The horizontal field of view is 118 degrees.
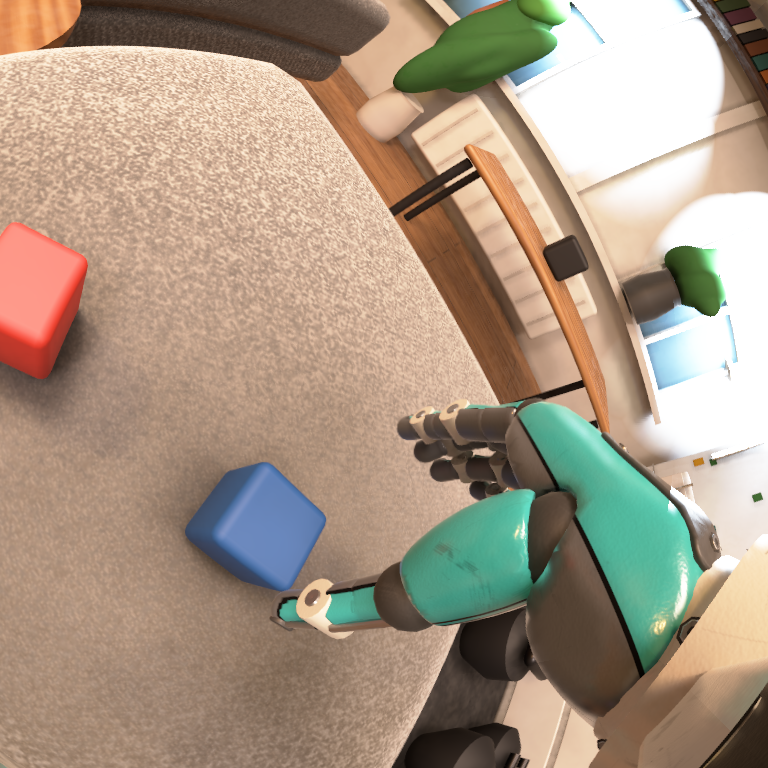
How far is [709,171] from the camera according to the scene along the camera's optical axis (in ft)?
4.606

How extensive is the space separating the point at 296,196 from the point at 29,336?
0.282 meters

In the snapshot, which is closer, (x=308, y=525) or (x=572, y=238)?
(x=308, y=525)

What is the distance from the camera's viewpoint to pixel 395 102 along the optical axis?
173.0cm

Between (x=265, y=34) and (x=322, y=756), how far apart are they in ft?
5.177

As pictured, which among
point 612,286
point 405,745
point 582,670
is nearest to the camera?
point 582,670

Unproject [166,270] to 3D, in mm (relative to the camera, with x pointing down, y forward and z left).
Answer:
(-73, 204, 140)

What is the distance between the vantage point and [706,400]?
2.076 meters

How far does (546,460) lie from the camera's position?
0.063 metres

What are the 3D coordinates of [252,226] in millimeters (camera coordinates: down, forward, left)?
(-127, 271, 106)

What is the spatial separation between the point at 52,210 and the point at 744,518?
272.0 centimetres

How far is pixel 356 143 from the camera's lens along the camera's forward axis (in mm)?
1732

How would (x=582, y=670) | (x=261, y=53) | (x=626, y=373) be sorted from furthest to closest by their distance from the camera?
(x=626, y=373)
(x=261, y=53)
(x=582, y=670)

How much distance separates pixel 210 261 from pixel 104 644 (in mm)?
244

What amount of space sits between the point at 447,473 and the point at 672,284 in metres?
2.325

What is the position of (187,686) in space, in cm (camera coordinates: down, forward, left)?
(16.2, 13.3, 10.5)

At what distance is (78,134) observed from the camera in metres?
0.160

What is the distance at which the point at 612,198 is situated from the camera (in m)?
1.831

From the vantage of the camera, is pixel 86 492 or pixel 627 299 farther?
pixel 627 299

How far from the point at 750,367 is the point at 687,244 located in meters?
1.063

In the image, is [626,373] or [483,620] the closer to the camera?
[483,620]

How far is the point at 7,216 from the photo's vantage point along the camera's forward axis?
0.121m

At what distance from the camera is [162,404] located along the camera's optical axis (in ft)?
0.601
